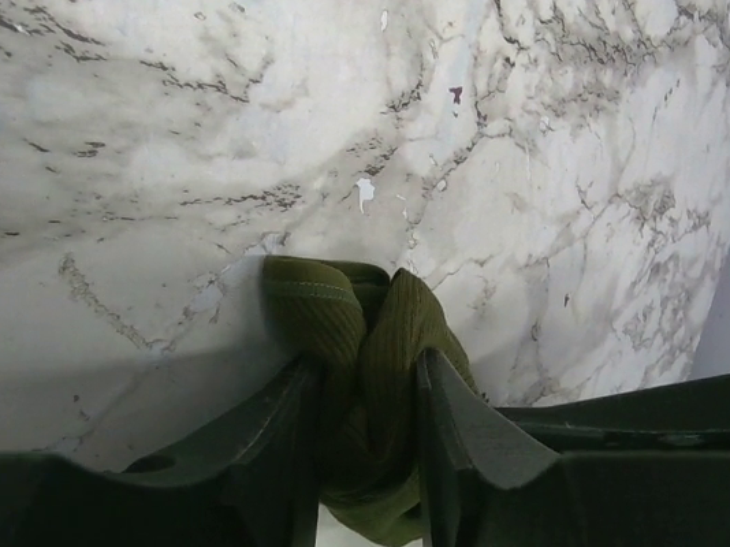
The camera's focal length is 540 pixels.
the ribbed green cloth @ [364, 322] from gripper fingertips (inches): 0.5
